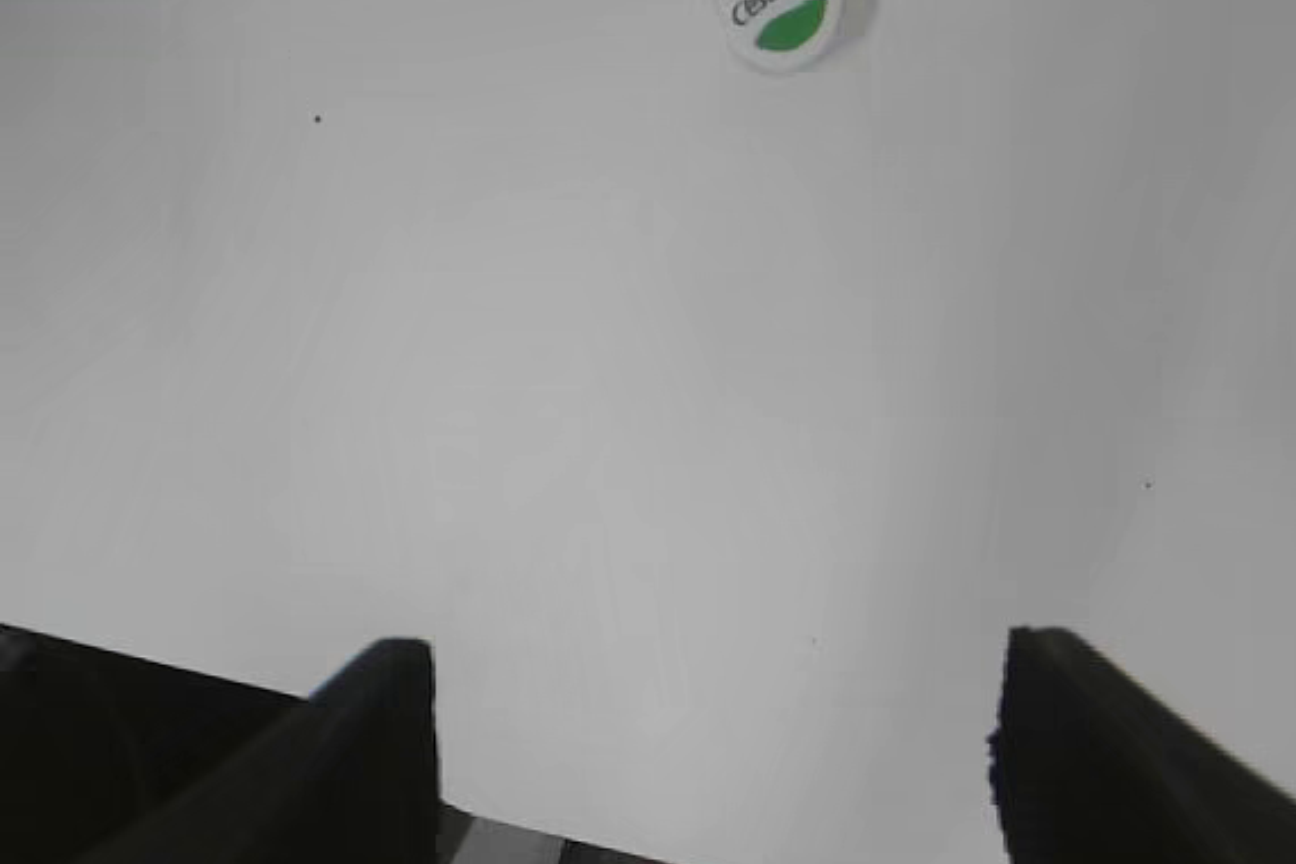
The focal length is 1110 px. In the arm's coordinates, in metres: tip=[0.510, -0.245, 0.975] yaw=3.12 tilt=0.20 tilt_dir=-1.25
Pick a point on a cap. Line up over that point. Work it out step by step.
Cap: pixel (788, 17)
Going straight down, the gripper lands at: (755, 414)
Offset right in the image ≈ 0.008 m
Offset up in the image ≈ 0.099 m
Image right, in the arm's axes = (cos(yaw), sin(yaw)) = (cos(3.12), sin(3.12)) = (-1.000, 0.022)
Image up, in the arm's axes = (-sin(yaw), cos(yaw)) = (-0.022, -1.000)
Move = offset right · image right + offset up · image up = 0.008 · (-1.000, 0.022) + 0.099 · (-0.022, -1.000) = (-0.010, -0.099) m
Target = tip + move = (0.510, -0.245) + (-0.010, -0.099) = (0.500, -0.344) m
Length of the move = √((-0.010)² + (-0.099)²) = 0.100 m
Lined up before moving (within 0.02 m)? 0.100 ≥ 0.02, so no
